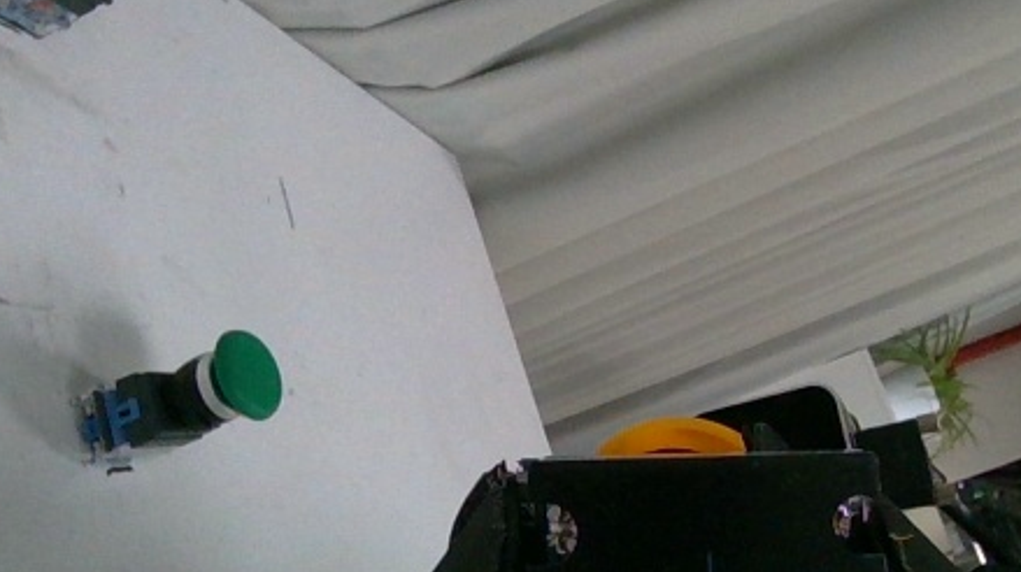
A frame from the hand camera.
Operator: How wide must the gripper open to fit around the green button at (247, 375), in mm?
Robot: It's about 35 mm across.
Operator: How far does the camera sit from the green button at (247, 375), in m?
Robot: Looks like 0.371 m.
